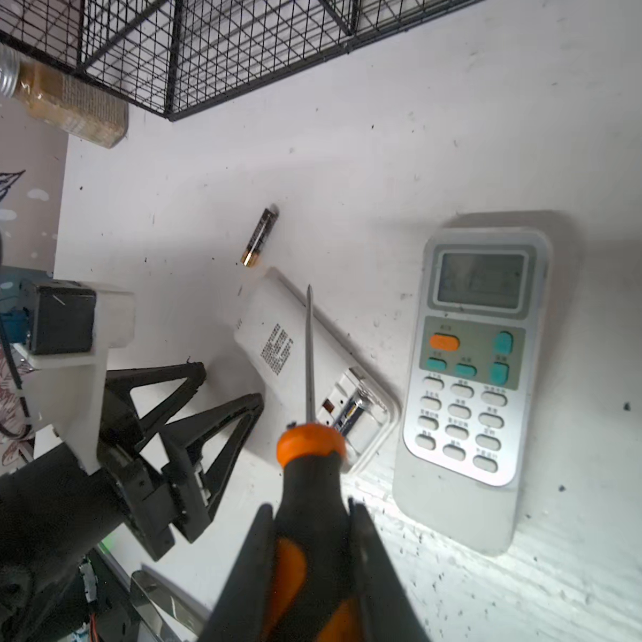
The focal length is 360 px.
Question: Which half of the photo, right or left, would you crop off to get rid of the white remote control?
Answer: Right

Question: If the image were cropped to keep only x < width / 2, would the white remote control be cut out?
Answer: Yes

